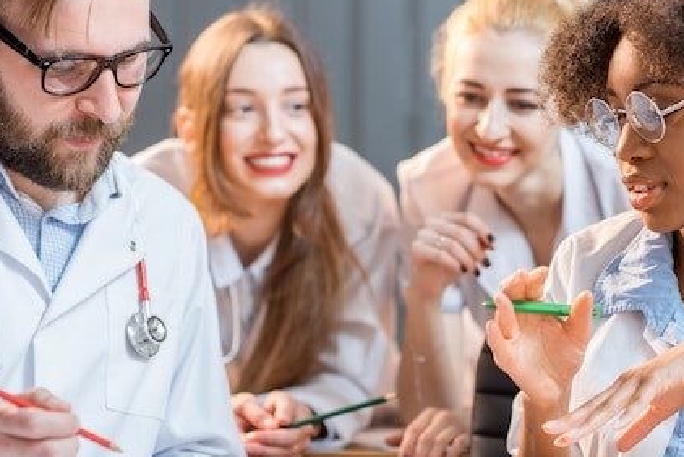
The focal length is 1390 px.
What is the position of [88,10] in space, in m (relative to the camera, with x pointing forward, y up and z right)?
(2.22, 0.35, -0.40)

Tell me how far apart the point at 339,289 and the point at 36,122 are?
1392 millimetres

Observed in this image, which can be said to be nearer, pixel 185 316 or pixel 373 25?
pixel 185 316

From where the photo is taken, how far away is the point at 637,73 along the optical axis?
223 cm

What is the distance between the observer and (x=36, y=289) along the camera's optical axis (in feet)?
7.37

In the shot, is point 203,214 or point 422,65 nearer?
point 203,214

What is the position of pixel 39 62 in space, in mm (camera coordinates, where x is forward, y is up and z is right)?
(2201, 261, -475)

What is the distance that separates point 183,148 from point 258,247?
35 centimetres

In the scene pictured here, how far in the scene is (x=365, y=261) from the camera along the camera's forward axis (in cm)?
370

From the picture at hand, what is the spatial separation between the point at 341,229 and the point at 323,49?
207cm

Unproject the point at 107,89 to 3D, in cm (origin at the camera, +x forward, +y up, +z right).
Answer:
(223, 22, -37)

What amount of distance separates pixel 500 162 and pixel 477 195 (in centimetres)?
21

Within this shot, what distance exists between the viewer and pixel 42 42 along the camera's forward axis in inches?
87.0

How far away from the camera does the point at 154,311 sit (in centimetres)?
238

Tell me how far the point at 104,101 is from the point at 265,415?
3.54 feet

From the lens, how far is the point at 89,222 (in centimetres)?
236

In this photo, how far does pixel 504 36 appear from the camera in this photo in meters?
3.35

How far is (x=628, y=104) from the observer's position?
2.19 meters

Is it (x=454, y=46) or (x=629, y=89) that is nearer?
(x=629, y=89)

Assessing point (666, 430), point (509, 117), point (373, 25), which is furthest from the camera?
point (373, 25)

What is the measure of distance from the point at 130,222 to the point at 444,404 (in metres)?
1.31

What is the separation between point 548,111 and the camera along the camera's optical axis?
277 centimetres

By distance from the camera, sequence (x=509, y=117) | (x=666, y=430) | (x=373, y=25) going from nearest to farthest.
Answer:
(x=666, y=430)
(x=509, y=117)
(x=373, y=25)
